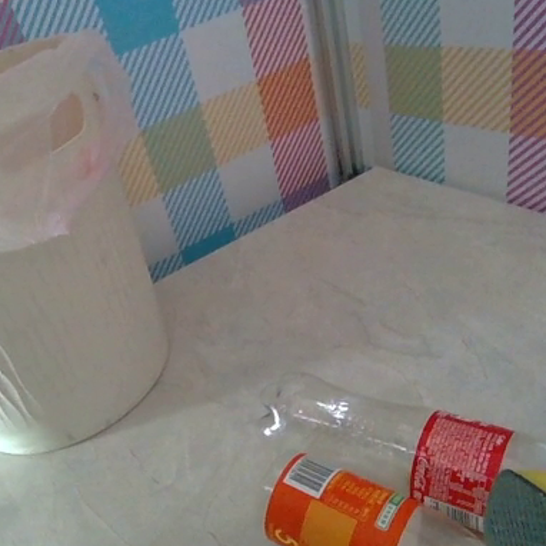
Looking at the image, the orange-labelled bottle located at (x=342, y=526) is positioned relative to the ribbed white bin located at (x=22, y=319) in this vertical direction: down.
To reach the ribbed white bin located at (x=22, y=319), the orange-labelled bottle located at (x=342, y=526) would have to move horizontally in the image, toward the left.
